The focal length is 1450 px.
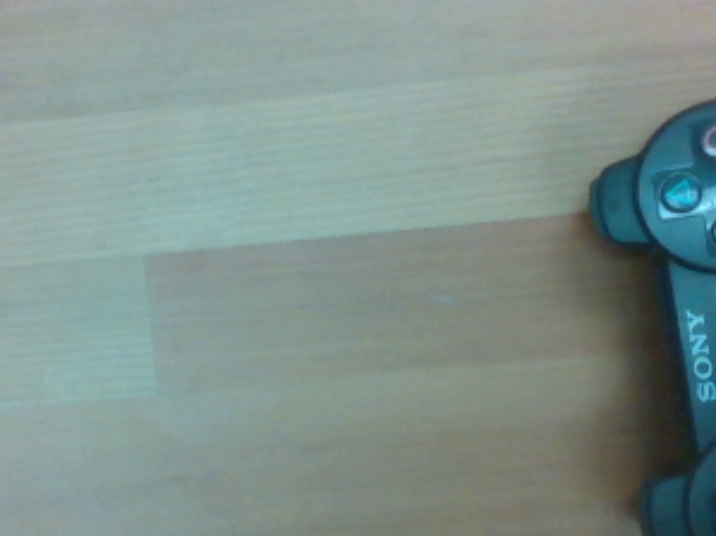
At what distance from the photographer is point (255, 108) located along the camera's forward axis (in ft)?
1.442

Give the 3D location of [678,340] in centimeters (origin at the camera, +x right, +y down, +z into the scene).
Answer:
(8.8, 2.0, 40.5)

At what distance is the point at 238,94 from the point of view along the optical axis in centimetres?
43.9

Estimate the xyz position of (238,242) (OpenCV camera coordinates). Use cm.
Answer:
(-3.6, -0.8, 43.7)

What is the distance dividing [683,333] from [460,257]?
0.071 m

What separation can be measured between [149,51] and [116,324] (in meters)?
0.083

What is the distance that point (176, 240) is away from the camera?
436mm

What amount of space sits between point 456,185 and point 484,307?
38 mm

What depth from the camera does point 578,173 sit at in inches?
17.40

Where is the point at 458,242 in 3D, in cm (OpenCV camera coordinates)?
(3.0, -0.8, 43.9)

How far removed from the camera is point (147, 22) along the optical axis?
0.440m

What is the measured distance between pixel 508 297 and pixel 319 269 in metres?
0.057

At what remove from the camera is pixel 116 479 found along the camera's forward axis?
1.415 feet

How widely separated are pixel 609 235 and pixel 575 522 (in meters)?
0.089

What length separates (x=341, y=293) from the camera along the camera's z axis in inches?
17.22

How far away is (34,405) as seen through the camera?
432mm

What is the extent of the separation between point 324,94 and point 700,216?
0.116 m

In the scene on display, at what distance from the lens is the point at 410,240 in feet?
1.440
